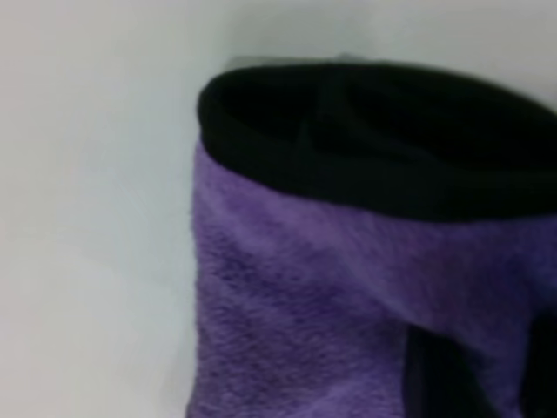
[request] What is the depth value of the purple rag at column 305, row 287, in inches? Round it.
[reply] 5
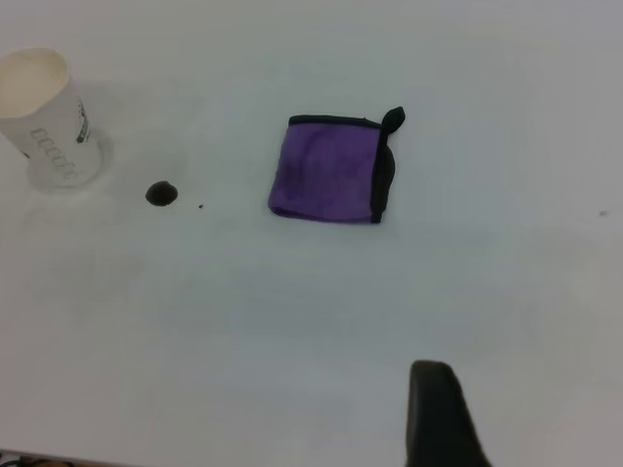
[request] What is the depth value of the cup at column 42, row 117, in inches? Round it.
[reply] 21
